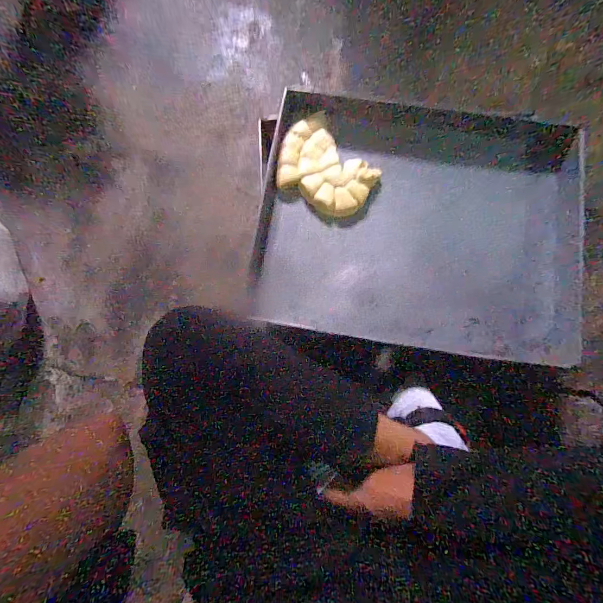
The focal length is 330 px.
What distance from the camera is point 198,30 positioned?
0.682m

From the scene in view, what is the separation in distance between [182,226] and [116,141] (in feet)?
0.649

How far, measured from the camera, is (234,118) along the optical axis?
2.164 feet

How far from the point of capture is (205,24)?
0.682 meters

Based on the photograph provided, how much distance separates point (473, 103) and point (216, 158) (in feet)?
1.560

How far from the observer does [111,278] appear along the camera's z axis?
1.956 feet

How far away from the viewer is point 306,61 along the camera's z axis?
0.665 meters

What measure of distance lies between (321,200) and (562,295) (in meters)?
0.427

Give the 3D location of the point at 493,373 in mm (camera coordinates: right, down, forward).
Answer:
(304, 114, 529)

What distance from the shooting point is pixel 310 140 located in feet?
1.914

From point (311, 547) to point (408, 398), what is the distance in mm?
256

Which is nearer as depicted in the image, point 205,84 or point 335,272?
point 335,272

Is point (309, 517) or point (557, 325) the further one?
point (557, 325)

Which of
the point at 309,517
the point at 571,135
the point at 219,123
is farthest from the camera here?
the point at 219,123

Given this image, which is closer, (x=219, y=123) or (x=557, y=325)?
(x=557, y=325)

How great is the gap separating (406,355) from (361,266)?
16.8 cm

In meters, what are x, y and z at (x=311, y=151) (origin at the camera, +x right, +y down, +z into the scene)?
(0.017, -0.263, 0.582)

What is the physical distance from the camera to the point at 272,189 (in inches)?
22.44

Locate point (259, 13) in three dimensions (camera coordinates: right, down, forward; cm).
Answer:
(-8.6, -59.0, 67.9)

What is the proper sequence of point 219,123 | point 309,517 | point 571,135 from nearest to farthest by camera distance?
point 309,517 → point 571,135 → point 219,123

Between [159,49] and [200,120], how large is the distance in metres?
0.180

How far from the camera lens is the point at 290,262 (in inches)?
22.52

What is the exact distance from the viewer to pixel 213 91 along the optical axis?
2.177 ft
